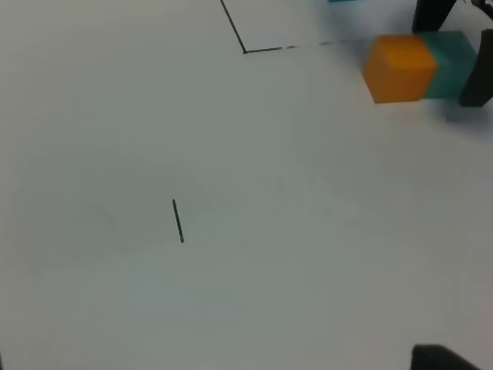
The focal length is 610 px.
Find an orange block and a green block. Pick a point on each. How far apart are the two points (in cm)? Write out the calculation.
Orange block: pixel (400, 68), depth ≈ 49.4 cm
Green block: pixel (455, 55), depth ≈ 50.2 cm
Difference in the image plane ≈ 4.9 cm
Depth difference = 50.2 - 49.4 = 0.8 cm
Distance = √(difference in the image plane² + depth difference²) = √(4.9² + 0.8²) = 5.0 cm
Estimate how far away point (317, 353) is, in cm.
38.4
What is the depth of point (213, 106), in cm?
50.3
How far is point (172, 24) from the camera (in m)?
0.560
